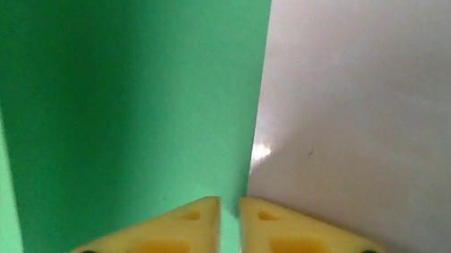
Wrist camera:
What planar nudge makes the fingers point straight at the green paper @ (x=159, y=79)?
1: left 2.0 cm, then up 2.8 cm 2: left 2.0 cm, then down 2.8 cm 3: right 2.0 cm, then up 2.8 cm 4: right 2.0 cm, then down 2.8 cm
1: left 2.0 cm, then up 2.8 cm
The green paper @ (x=159, y=79): how far in front of the fingers, along the direction the hand points?
2.4 cm
